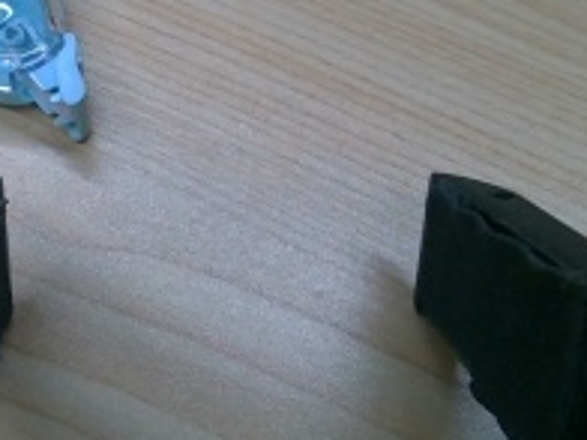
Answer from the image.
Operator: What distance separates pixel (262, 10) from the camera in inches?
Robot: 5.5 inches
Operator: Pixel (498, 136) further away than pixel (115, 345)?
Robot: yes
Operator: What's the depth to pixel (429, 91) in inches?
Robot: 5.4 inches
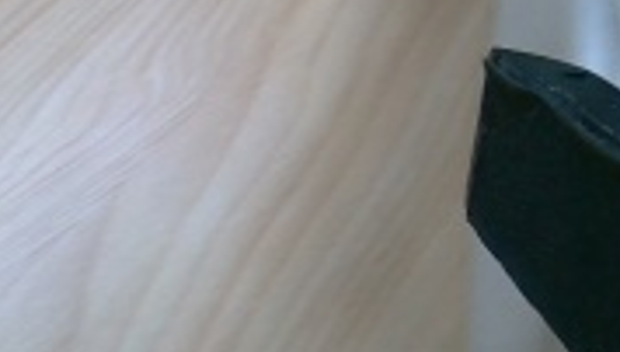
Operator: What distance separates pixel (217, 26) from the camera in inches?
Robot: 10.7 inches
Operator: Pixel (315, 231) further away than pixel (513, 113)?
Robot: yes
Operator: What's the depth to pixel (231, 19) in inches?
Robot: 10.9 inches
